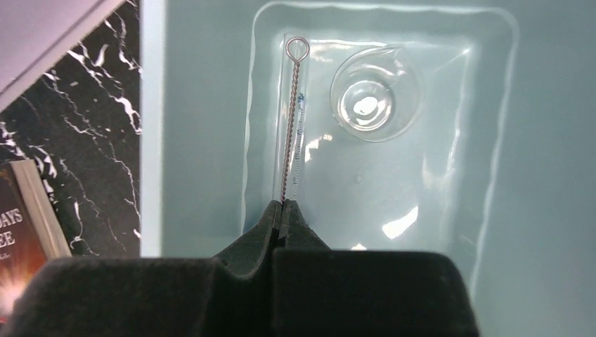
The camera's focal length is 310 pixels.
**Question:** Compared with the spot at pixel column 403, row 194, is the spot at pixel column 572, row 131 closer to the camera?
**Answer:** Yes.

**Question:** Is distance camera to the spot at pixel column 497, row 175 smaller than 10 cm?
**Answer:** No.

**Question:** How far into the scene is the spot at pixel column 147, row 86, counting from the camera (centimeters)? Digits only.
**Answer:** 12.9

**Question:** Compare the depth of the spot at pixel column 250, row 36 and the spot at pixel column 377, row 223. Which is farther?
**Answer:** spot at pixel column 377, row 223

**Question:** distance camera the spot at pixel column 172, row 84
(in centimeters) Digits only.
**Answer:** 13.4

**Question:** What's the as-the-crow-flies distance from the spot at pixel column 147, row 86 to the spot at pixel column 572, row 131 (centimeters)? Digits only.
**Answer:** 21.1

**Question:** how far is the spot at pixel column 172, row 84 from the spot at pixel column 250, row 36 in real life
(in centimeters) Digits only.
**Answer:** 11.0

